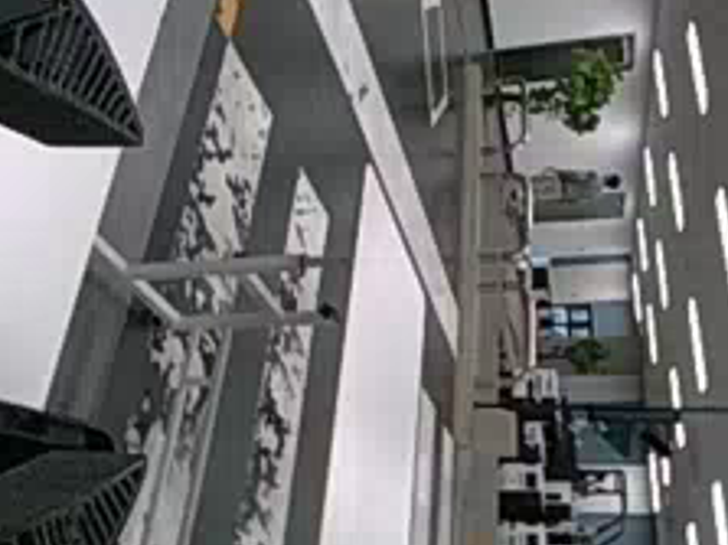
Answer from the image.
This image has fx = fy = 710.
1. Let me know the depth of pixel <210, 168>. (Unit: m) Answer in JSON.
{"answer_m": 2.34}
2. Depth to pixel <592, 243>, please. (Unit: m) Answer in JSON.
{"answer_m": 10.55}
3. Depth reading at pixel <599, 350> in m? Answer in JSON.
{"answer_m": 10.89}
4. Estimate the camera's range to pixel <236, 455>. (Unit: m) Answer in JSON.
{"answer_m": 2.39}
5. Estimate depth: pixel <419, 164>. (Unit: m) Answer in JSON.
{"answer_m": 5.52}
